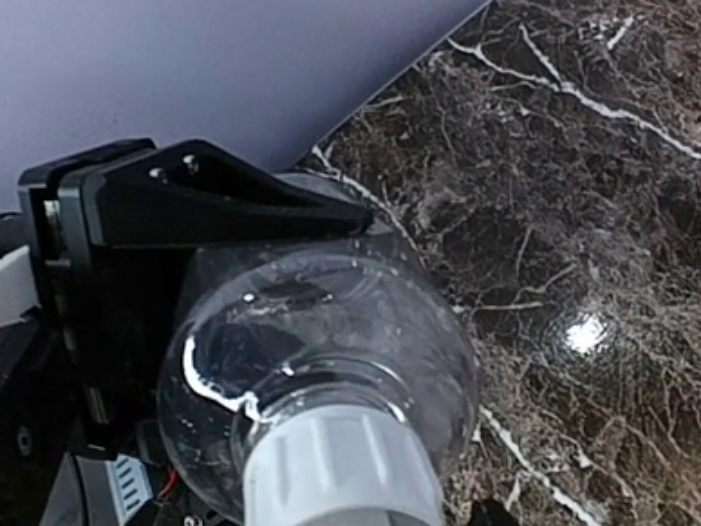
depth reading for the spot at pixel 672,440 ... 0.315m
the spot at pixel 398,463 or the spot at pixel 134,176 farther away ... the spot at pixel 134,176
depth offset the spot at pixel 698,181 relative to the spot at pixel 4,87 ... -0.073m
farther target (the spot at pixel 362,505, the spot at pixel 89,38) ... the spot at pixel 89,38
